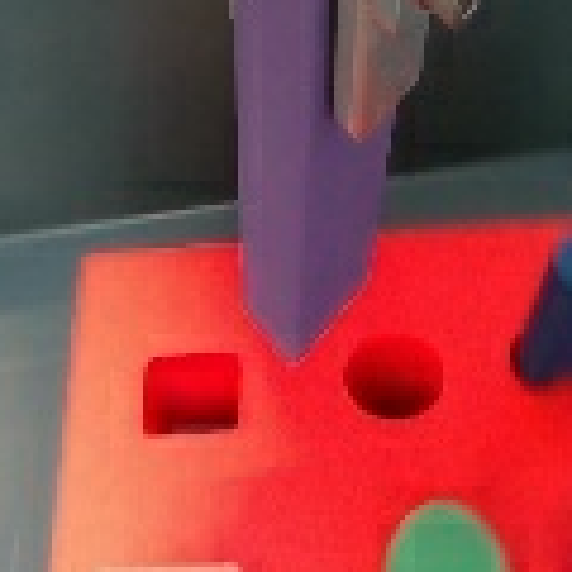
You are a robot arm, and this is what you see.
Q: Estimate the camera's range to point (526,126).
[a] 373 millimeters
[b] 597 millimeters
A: [a]
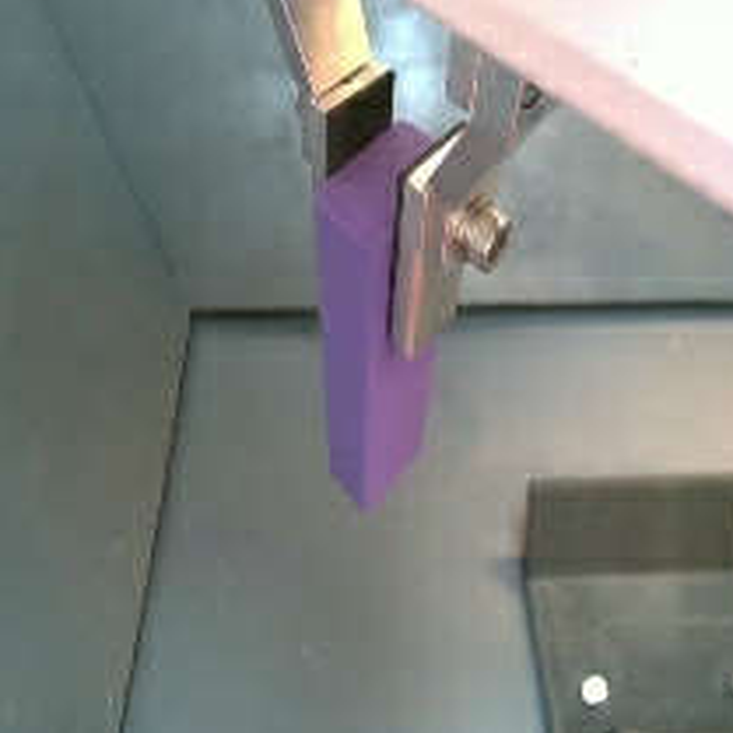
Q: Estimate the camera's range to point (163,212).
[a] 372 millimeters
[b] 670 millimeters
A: [a]
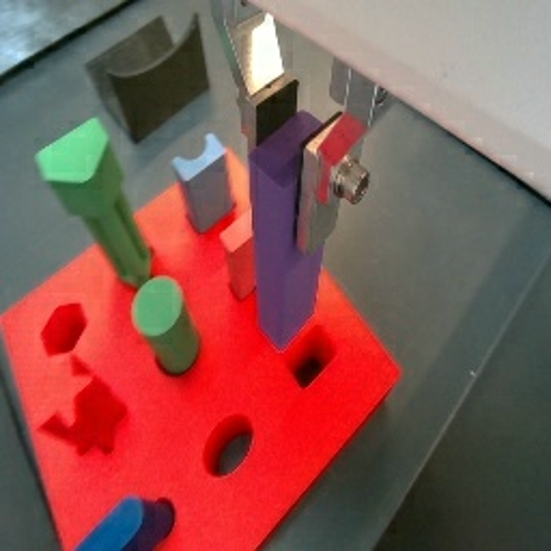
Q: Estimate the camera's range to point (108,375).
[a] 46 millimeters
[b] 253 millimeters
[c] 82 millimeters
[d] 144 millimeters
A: [b]
